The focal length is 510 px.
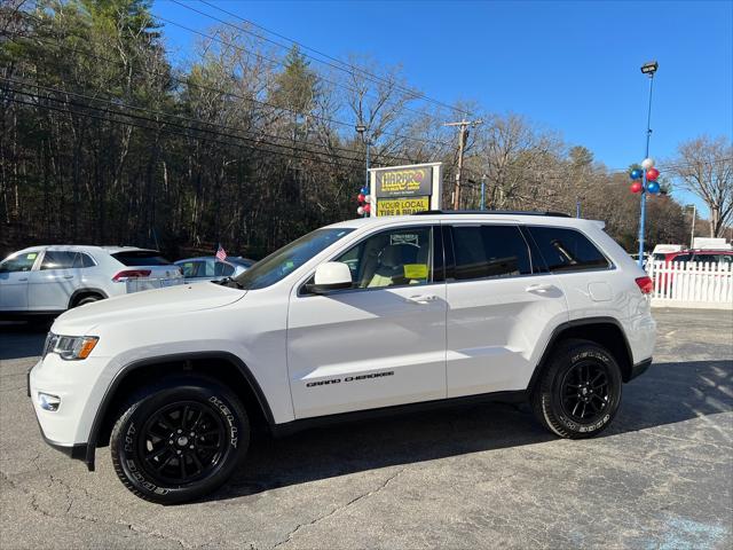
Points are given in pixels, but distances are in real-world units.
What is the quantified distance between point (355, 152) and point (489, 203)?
926 inches

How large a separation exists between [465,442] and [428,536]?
145cm

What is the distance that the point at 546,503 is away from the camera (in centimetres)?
328

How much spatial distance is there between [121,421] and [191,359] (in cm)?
53

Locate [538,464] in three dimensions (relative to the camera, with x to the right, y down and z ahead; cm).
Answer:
(129, 142, 385)

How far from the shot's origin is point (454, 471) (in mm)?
3725

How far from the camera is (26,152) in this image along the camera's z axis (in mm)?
24891

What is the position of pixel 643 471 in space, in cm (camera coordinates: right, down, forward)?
(201, 143, 375)

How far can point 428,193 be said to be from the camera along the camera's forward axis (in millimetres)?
19516

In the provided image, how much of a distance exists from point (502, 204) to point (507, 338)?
57.3 meters

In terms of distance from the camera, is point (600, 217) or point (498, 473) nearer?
point (498, 473)

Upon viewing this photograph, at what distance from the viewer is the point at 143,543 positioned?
2.81m

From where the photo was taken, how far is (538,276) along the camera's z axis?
4160 mm

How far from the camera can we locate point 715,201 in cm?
5962

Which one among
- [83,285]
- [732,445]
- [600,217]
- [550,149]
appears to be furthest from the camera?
[600,217]

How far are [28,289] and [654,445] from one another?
1027cm

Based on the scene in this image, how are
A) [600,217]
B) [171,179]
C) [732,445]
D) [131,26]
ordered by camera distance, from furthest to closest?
[600,217] → [171,179] → [131,26] → [732,445]

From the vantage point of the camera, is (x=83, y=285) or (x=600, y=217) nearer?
(x=83, y=285)

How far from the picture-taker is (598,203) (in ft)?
228

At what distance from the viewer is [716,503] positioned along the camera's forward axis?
3.30 meters

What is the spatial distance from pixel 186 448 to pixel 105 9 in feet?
103

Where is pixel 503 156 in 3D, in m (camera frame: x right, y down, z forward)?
(15.50, -13.43, 58.28)

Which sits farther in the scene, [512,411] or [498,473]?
[512,411]
